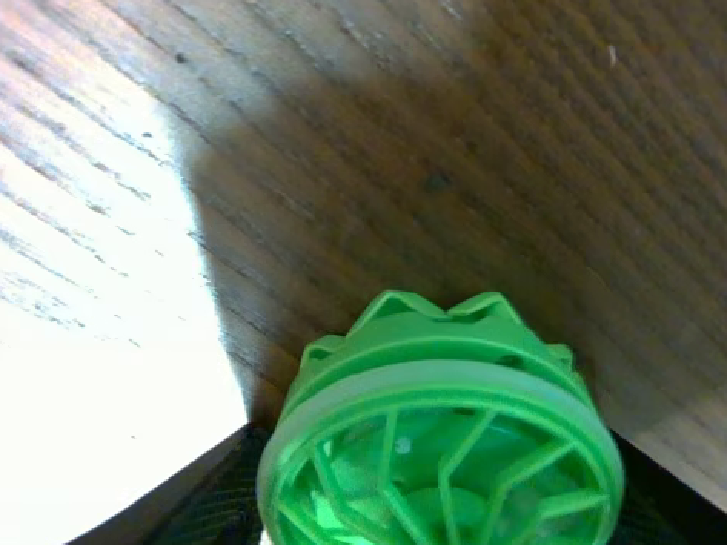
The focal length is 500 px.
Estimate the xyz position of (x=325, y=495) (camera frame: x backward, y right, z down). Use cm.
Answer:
(-7.0, -0.5, 3.1)

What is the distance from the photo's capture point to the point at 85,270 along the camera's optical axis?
8.2 centimetres

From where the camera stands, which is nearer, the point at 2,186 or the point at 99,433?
the point at 2,186

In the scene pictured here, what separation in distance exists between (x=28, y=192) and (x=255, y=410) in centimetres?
4.9

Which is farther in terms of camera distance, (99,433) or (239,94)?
(99,433)

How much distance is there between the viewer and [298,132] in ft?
0.23

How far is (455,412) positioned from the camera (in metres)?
0.06

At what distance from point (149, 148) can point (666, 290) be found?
80 millimetres

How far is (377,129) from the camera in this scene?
6.7cm

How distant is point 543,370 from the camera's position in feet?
0.20

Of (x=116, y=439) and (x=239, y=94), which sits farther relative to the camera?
(x=116, y=439)

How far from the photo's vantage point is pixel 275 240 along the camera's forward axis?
0.08 metres

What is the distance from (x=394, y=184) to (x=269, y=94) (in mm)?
20

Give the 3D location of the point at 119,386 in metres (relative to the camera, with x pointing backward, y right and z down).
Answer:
(-0.093, -0.043, 0.020)

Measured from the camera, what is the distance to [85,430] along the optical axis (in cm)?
10.0

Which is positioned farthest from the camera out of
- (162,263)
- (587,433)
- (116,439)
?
(116,439)

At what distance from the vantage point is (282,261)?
0.257 feet

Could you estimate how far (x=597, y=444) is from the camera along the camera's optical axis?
0.06m

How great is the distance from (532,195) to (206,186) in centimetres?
4.7

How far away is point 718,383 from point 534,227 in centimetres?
4.8

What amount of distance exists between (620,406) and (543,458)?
3.6cm

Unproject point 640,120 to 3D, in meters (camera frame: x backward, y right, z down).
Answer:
(-0.063, 0.037, -0.020)

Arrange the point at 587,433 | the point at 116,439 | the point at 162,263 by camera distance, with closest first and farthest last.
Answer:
1. the point at 587,433
2. the point at 162,263
3. the point at 116,439
